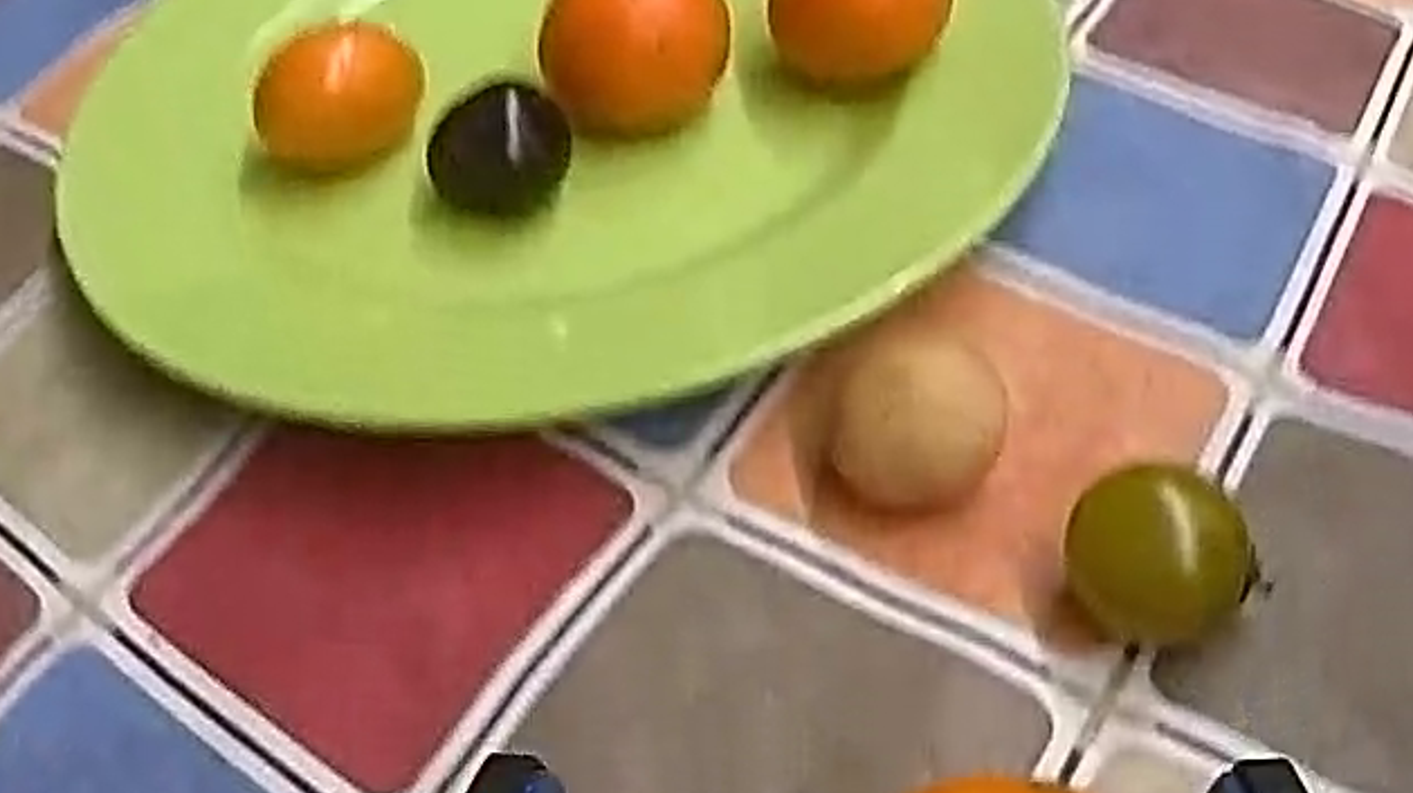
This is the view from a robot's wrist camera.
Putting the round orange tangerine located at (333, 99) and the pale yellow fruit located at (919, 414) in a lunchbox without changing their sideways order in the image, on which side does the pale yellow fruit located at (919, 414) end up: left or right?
right
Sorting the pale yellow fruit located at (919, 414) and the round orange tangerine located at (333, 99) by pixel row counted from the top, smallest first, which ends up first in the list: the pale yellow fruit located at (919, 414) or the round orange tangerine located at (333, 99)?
the round orange tangerine
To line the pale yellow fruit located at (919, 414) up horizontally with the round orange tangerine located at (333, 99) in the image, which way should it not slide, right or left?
right
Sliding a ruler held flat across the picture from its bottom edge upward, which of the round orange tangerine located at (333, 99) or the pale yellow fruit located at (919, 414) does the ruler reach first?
the pale yellow fruit
